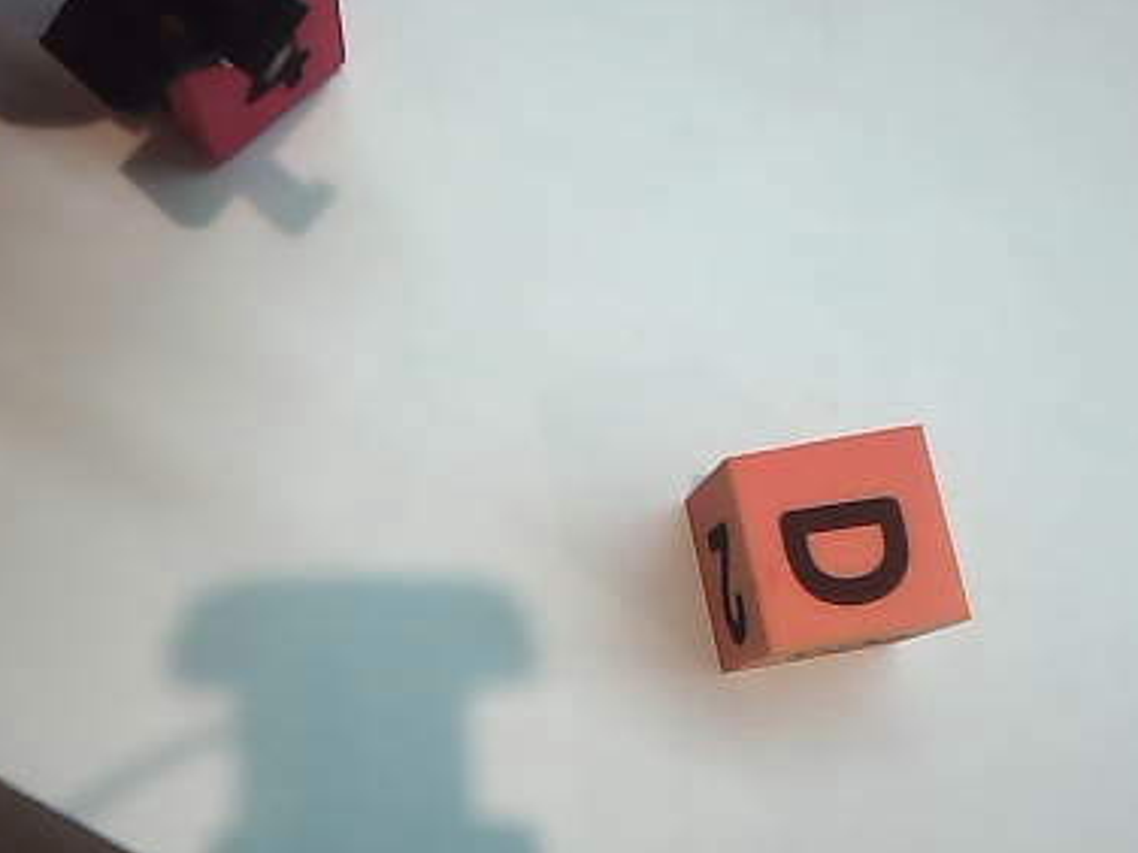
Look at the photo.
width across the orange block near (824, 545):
6.5 centimetres
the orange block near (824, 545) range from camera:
33.7 centimetres
